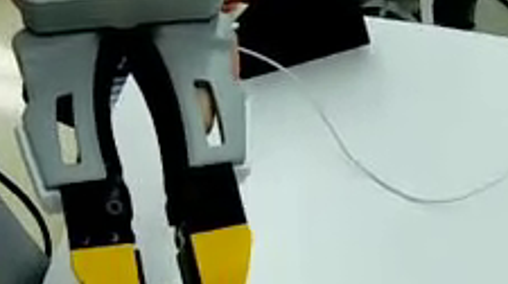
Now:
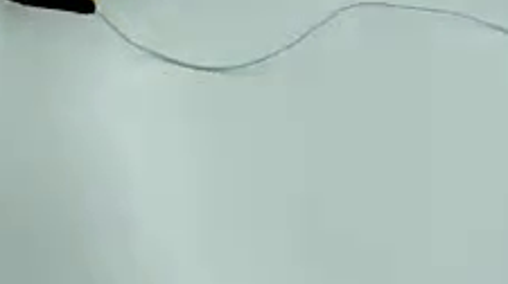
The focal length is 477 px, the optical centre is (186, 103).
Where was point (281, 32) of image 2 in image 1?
[469, 175]
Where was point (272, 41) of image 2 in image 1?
[461, 183]
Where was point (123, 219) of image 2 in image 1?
out of view
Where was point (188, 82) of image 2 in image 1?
[394, 207]
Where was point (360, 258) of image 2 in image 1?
out of view
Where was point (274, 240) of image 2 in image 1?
out of view
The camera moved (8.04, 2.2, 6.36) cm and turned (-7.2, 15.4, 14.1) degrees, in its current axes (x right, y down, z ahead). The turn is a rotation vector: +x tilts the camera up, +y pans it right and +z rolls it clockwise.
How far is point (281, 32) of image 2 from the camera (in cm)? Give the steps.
Match in image 1: (469, 175)
Lens distortion: too large to triangulate
Estimated depth ≈ 40.2 cm
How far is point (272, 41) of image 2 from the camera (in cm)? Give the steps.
Match in image 1: (461, 183)
Lens distortion: too large to triangulate
Estimated depth ≈ 39.3 cm
